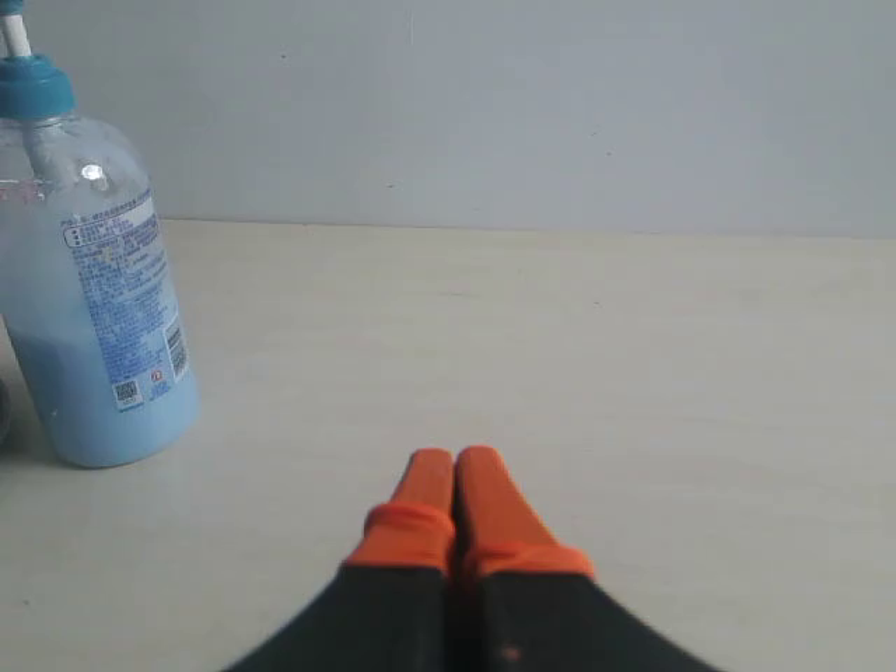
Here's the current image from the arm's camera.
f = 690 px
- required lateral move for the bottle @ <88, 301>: Left.
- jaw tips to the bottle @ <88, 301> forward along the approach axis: 22.9 cm.
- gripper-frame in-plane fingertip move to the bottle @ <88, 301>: Left: 17.8 cm / down: 4.5 cm.
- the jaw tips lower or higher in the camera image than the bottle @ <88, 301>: Lower.
